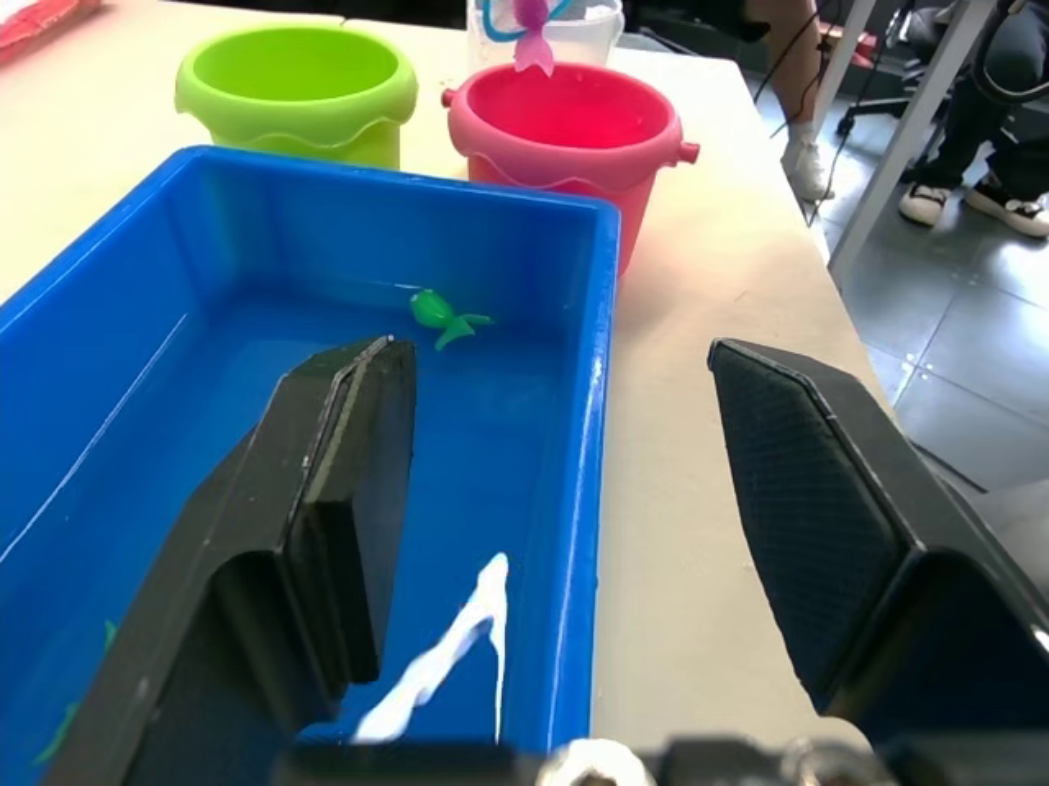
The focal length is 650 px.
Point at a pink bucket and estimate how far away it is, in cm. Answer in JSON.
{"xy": [587, 130], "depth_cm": 36.8}
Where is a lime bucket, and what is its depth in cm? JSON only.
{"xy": [348, 107], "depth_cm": 30.4}
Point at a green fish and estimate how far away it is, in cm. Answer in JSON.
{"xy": [431, 310], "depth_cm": 29.6}
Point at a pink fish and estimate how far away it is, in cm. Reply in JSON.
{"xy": [533, 49], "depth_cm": 34.0}
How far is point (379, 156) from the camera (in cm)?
32.6
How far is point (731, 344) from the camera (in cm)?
9.1
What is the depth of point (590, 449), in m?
0.182
